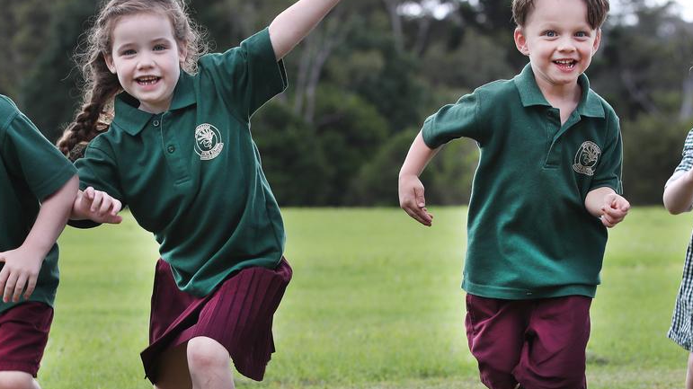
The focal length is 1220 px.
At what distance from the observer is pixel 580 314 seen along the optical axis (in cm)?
448

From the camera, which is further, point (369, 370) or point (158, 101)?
point (369, 370)

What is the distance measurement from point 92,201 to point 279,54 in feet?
2.96

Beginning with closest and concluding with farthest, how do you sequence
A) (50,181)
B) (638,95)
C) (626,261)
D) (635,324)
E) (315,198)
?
(50,181), (635,324), (626,261), (315,198), (638,95)

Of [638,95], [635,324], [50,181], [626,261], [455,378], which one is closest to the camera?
[50,181]

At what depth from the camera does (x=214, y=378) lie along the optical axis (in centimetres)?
411

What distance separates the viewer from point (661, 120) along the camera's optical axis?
43280 millimetres

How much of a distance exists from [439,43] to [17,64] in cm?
1690

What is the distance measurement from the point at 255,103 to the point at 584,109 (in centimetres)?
122

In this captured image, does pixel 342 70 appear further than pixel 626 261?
Yes

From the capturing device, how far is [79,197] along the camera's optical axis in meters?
4.14

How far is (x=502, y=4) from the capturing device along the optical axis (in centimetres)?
4905

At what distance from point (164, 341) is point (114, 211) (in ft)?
1.79

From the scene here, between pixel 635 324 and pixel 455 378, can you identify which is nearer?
pixel 455 378

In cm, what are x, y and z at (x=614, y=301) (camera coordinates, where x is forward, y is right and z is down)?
(1170, 257, 103)

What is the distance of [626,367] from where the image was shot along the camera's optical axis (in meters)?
7.81

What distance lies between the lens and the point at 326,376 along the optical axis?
7.41 metres

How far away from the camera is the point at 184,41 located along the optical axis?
4564mm

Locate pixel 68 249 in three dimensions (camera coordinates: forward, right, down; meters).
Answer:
(18.13, -4.12, 0.81)

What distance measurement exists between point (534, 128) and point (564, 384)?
95cm

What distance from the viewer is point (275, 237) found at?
438 cm

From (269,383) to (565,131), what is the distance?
3.28 meters

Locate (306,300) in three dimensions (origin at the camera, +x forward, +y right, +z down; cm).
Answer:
(1182, -39, 103)
